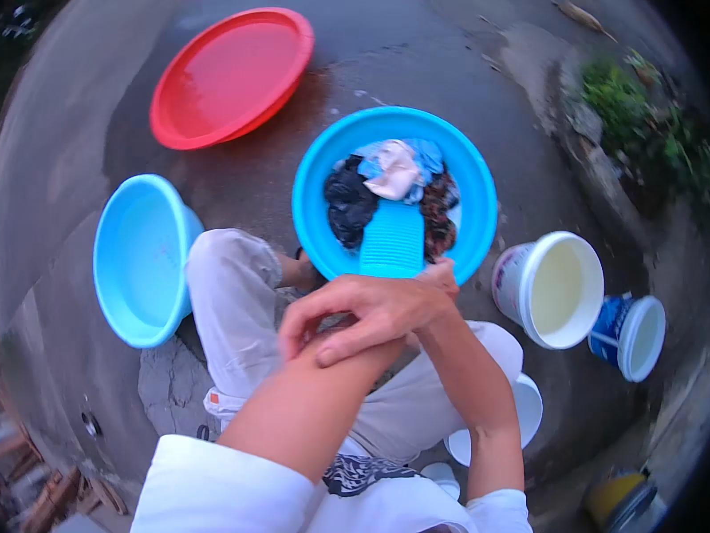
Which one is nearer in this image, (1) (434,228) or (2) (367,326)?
(2) (367,326)

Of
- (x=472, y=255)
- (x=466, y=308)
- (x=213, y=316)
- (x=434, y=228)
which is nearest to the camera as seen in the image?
(x=213, y=316)

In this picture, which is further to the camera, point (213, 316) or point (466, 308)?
point (466, 308)

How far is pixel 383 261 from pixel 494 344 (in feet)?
1.208

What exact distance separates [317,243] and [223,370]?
1.214ft

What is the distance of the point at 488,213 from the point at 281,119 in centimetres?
71.0

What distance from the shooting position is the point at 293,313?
20.4 centimetres

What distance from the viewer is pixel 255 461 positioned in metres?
0.116

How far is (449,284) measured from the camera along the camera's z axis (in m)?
0.443

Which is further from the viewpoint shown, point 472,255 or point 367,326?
point 472,255

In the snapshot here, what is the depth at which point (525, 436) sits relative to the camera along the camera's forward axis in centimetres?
49.1

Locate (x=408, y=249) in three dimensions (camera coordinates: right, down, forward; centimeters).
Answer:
(13.3, -4.2, 66.4)

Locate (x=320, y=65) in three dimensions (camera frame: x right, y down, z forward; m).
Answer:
(-0.101, -0.698, 0.754)

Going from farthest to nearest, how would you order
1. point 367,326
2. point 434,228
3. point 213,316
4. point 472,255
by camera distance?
point 434,228, point 472,255, point 213,316, point 367,326

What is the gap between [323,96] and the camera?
777mm

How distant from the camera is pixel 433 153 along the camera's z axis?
2.154 ft

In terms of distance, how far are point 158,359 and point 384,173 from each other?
1.049 metres

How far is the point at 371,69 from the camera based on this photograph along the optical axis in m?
0.736

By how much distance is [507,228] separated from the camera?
0.736 m

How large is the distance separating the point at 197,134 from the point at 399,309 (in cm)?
80.5

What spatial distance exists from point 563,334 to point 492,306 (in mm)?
246

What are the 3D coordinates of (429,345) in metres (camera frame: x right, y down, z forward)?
(0.076, 0.079, 0.259)

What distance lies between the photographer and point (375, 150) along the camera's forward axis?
0.695 metres
